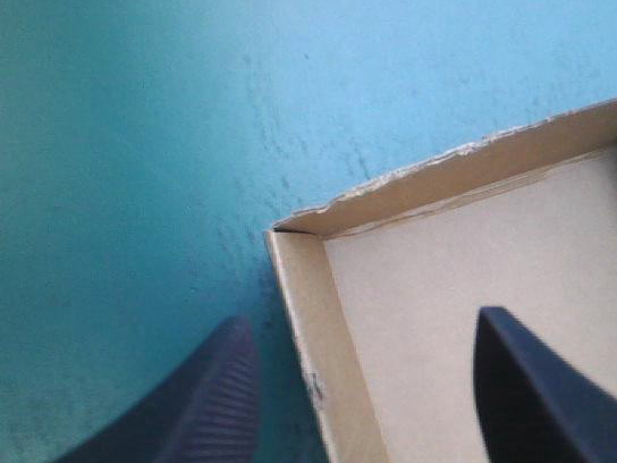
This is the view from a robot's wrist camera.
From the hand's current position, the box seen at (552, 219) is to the right.
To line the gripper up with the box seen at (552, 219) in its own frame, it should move 4.7 inches right and 2.2 inches down.
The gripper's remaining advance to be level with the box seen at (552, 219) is 8.4 inches.
